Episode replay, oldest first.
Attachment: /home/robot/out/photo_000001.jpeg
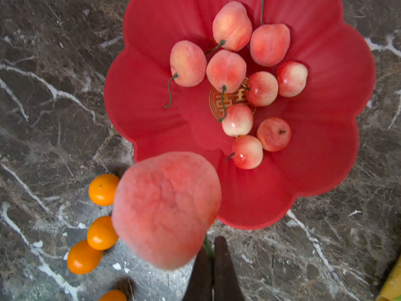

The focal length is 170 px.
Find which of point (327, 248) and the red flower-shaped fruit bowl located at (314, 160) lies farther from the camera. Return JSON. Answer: {"answer": "point (327, 248)"}
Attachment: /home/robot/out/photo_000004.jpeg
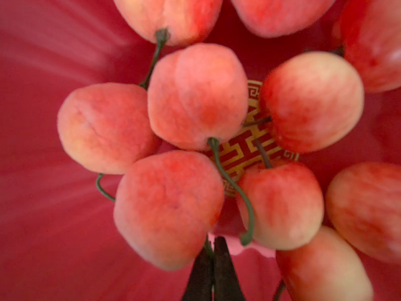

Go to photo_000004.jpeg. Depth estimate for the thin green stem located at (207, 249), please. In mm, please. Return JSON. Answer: {"answer_mm": 81}
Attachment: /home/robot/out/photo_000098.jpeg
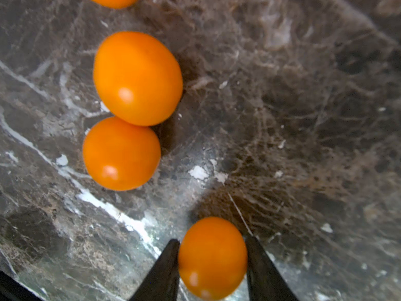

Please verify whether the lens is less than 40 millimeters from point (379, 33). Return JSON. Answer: {"answer": false}
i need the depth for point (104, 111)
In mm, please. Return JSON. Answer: {"answer_mm": 105}
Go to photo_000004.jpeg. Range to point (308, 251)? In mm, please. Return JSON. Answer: {"answer_mm": 66}
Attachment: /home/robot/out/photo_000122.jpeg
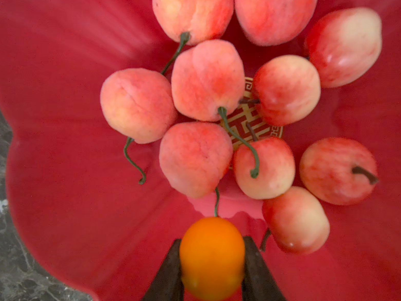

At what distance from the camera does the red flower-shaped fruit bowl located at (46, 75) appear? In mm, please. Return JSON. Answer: {"answer_mm": 102}
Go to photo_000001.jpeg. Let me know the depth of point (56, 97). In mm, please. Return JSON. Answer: {"answer_mm": 232}
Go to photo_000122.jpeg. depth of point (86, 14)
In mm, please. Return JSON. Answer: {"answer_mm": 101}
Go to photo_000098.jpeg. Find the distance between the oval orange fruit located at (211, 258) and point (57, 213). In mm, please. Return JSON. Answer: {"answer_mm": 143}
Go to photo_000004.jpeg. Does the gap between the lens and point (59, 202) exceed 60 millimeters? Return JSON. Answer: {"answer": true}
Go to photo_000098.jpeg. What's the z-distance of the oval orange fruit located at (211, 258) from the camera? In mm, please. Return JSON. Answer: {"answer_mm": 72}
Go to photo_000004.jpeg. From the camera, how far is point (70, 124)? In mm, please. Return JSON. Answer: {"answer_mm": 71}
